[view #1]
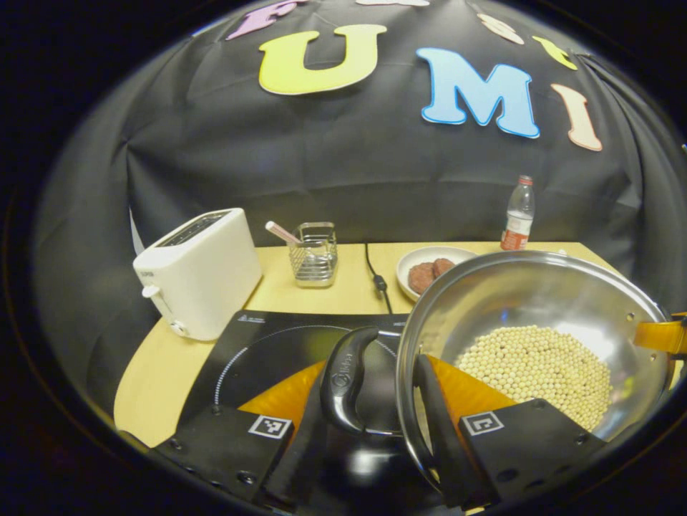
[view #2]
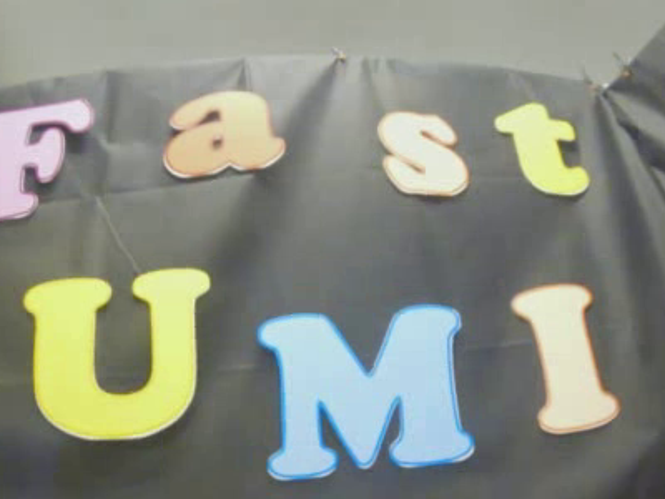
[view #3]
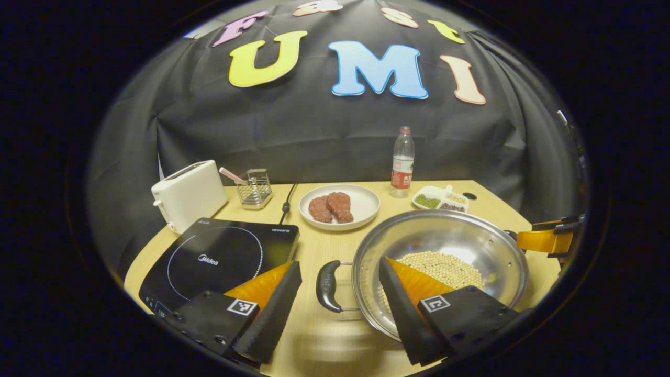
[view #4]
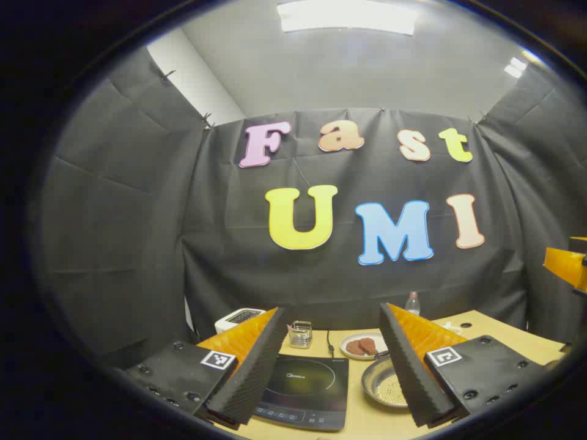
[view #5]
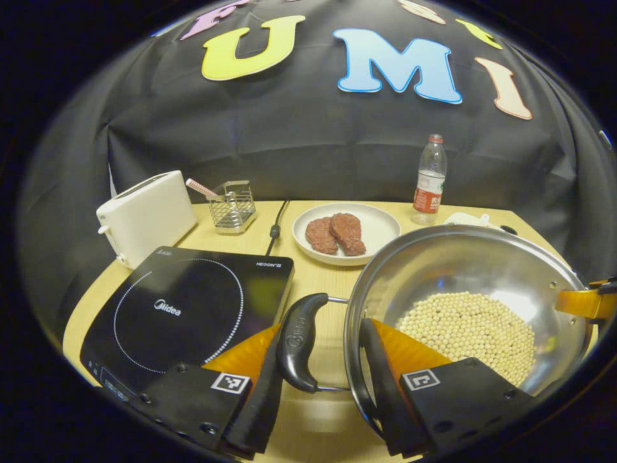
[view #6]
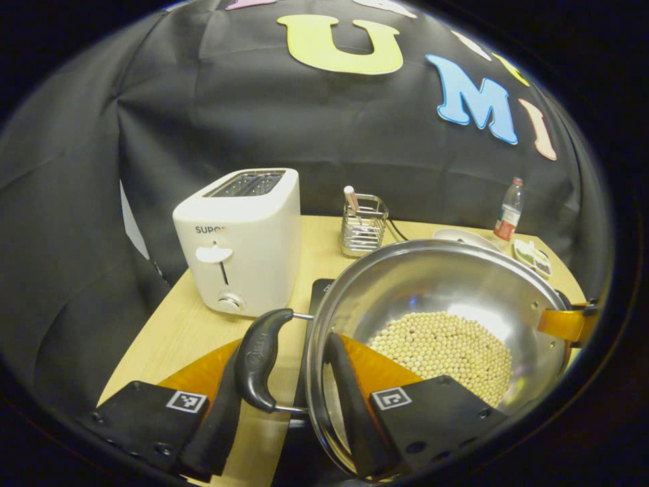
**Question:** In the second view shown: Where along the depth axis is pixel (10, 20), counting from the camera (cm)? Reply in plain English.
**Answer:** Estimated at 212.9 centimeters.

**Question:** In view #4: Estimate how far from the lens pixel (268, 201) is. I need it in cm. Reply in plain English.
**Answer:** Roughly 99.1 centimeters from the viewpoint.

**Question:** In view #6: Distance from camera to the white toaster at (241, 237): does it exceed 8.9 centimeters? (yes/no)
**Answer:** yes

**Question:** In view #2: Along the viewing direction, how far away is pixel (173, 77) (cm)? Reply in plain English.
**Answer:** Depth: 120.3 centimeters.

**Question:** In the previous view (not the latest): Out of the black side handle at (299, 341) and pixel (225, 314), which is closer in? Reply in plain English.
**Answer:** The black side handle at (299, 341).

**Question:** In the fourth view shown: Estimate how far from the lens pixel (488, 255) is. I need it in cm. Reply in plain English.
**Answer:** Pixel (488, 255) sits about 62.3 centimeters away.

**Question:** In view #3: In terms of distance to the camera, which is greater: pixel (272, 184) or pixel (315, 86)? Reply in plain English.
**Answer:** It would be pixel (272, 184).

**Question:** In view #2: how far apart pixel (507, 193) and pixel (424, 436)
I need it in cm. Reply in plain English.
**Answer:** Roughly 62.6 centimeters.

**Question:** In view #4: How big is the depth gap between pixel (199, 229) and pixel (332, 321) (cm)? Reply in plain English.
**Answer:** 23.6 centimeters more distance.

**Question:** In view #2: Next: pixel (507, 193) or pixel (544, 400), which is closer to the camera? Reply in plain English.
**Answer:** Looks like pixel (544, 400).

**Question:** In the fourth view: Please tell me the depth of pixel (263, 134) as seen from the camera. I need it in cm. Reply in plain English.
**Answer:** It's 111.2 centimeters away.

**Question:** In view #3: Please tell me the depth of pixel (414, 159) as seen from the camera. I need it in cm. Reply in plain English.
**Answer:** The camera is 57.8 centimeters from pixel (414, 159).

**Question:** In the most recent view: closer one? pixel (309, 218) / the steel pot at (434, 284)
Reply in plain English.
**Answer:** I'd say the steel pot at (434, 284).

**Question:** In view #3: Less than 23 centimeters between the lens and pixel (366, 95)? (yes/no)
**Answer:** no

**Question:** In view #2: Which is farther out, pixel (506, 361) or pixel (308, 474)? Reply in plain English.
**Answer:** I'd go with pixel (506, 361).

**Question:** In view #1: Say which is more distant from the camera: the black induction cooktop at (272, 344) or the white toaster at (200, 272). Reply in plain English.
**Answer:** Probably the white toaster.

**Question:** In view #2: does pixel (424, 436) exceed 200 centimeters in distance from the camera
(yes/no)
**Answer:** no

